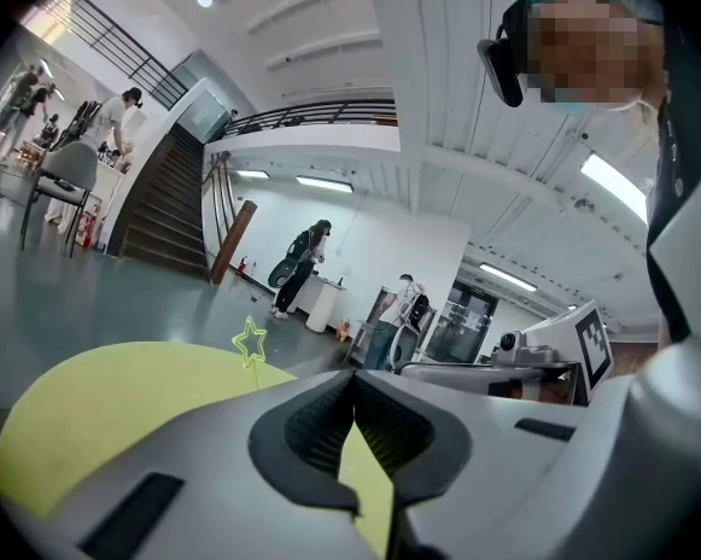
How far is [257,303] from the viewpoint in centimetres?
248.5

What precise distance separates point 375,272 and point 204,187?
389.5 cm

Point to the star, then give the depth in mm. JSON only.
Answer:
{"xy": [249, 342], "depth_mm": 1381}

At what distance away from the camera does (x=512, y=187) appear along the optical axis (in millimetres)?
1393

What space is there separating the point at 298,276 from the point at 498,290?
460.3 centimetres

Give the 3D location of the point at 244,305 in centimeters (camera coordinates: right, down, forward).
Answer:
(-134.4, 32.6, 211.3)

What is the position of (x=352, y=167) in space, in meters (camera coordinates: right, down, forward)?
(0.036, -1.803, 2.649)

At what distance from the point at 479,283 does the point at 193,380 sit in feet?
15.665

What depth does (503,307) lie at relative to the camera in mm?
4170

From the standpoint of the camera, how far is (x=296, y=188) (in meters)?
3.733

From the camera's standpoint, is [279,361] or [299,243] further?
[299,243]

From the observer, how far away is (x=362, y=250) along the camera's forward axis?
2.980m

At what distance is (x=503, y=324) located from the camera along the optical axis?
13.379ft

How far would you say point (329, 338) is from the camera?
2.584 metres

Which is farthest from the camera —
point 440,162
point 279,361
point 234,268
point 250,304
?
point 234,268

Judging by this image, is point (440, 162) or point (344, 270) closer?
point (440, 162)

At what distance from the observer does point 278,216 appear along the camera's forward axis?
3708 mm

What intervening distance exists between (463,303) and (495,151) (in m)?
4.241
